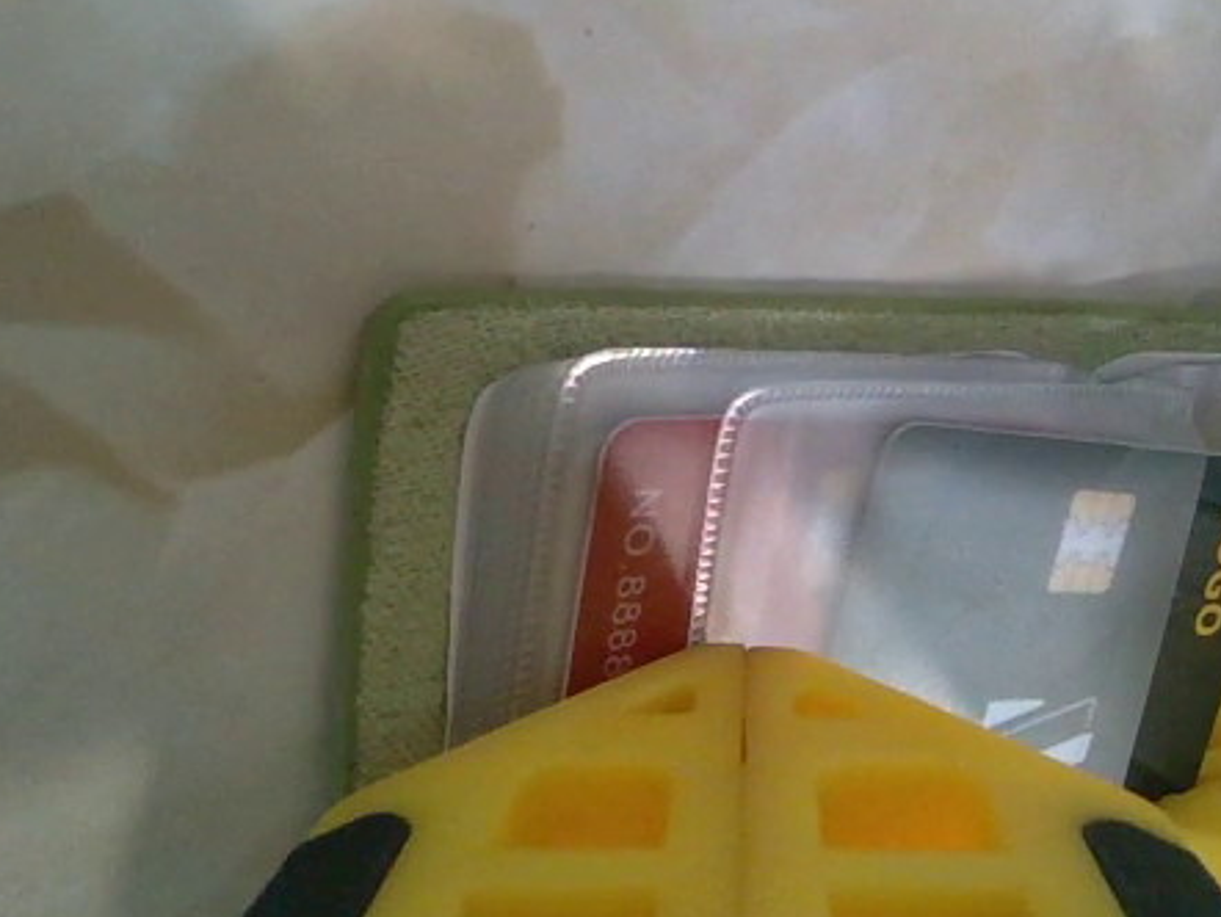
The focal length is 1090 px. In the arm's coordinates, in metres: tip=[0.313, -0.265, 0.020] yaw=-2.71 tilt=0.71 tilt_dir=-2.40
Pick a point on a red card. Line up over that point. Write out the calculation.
Red card: pixel (656, 462)
Where the gripper would land: (687, 663)
Error right in the image ≈ -0.007 m
Error up in the image ≈ 0.024 m
Image right, in the arm's axes = (cos(yaw), sin(yaw)) = (cos(-2.71), sin(-2.71)) = (-0.908, -0.418)
Image up, in the arm's axes = (-sin(yaw), cos(yaw)) = (0.418, -0.908)
Move = error right * image right + error up * image up = -0.007 * (-0.908, -0.418) + 0.024 * (0.418, -0.908) = (0.016, -0.019) m
Target = tip + move = (0.313, -0.265) + (0.016, -0.019) = (0.329, -0.284) m
Length of the move = sqrt(0.016^2 + (-0.019)^2) = 0.025 m
Already lined up (within 0.02 m)? 0.025 >= 0.02, so no
